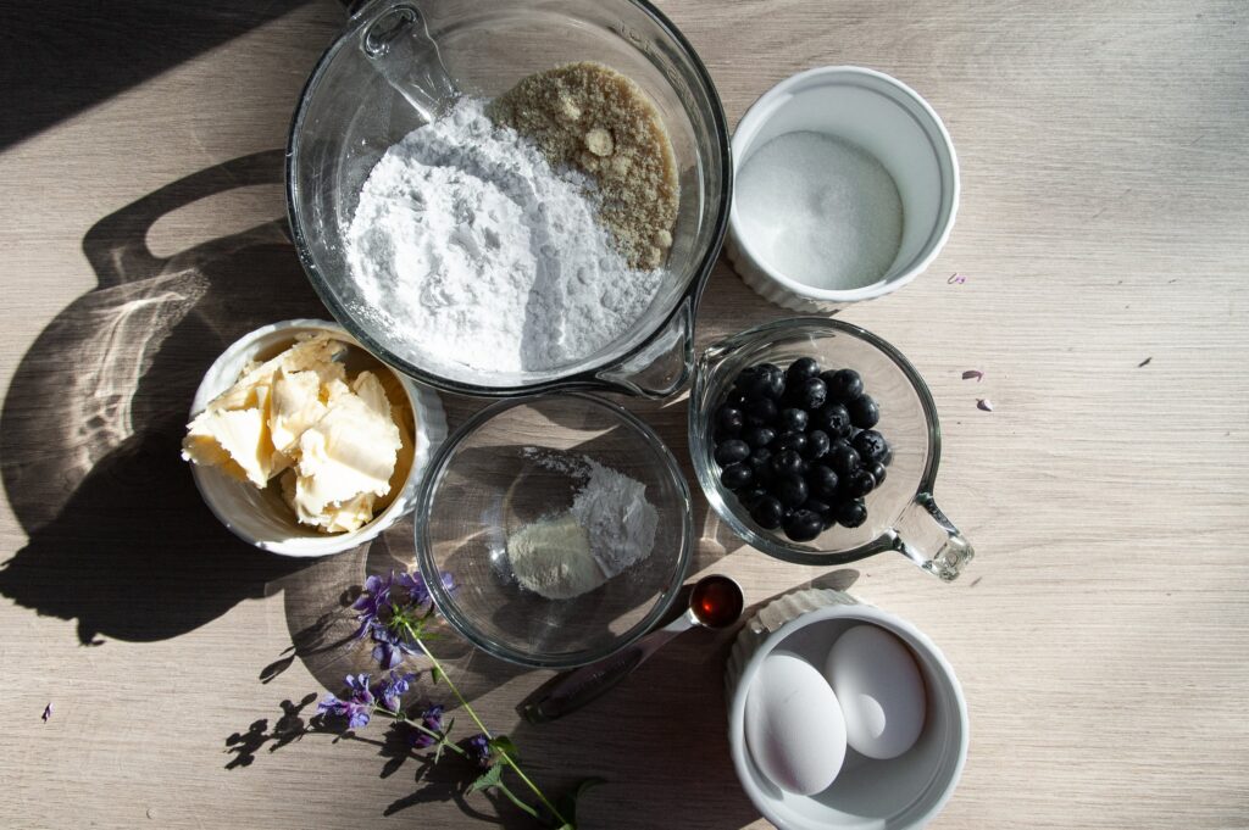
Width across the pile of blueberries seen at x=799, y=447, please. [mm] 71 mm.
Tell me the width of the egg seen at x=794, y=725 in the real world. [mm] 36 mm.
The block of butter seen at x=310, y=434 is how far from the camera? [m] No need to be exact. 0.31 m.
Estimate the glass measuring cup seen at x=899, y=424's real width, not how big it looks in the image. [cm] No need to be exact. 9 cm.
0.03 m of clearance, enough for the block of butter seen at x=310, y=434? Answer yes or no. No.
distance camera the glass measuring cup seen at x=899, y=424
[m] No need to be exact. 0.34 m.
